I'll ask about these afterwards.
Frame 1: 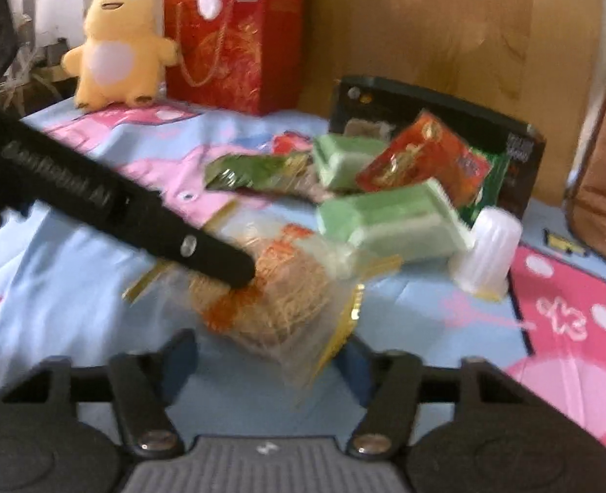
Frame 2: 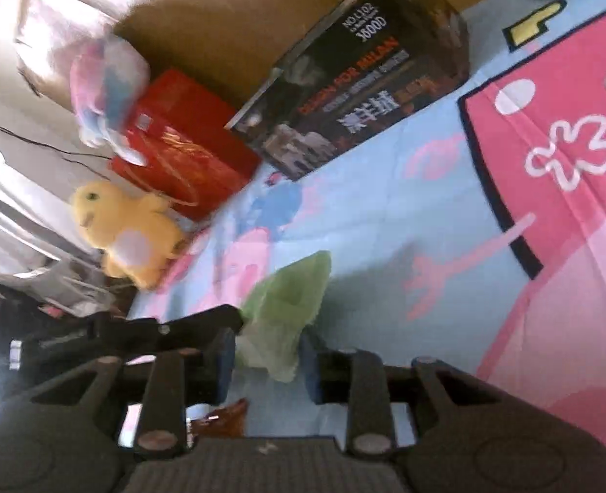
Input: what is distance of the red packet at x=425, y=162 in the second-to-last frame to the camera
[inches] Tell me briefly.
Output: The red packet at x=425, y=162 in the second-to-last frame sits about 10.0 in away.
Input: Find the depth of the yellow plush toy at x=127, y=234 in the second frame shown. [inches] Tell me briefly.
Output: It's about 21.5 in away.
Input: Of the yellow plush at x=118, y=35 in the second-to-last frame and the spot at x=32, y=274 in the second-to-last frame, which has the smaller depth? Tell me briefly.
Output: The closer one is the spot at x=32, y=274 in the second-to-last frame.
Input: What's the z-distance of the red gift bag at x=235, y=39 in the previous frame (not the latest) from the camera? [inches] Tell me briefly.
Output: Its depth is about 16.9 in.
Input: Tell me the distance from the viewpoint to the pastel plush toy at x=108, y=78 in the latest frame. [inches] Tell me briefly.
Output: Close to 15.7 in.
